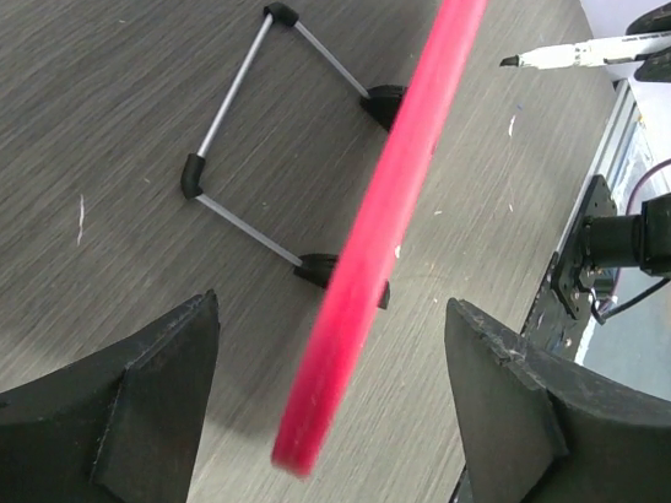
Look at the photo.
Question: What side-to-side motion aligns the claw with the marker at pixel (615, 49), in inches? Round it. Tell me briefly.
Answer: 4 in to the right to line up with the marker at pixel (615, 49).

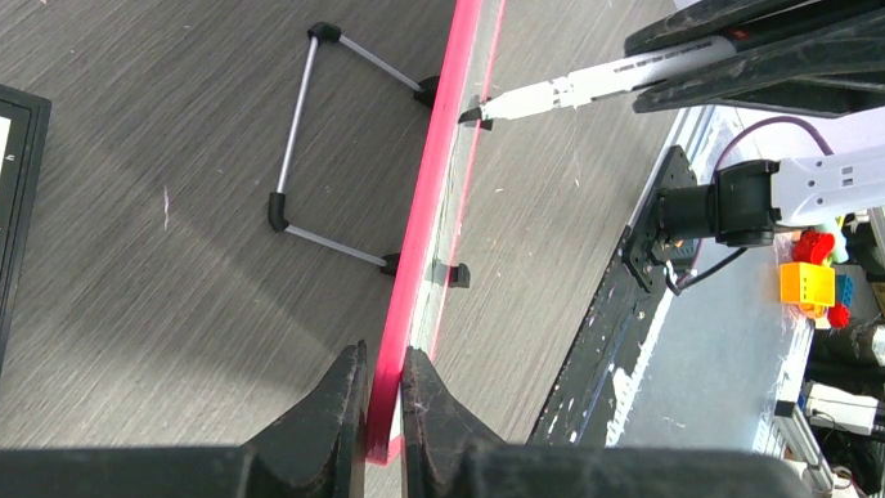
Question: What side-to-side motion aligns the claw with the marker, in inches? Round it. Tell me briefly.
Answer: 3 in to the right to line up with the marker.

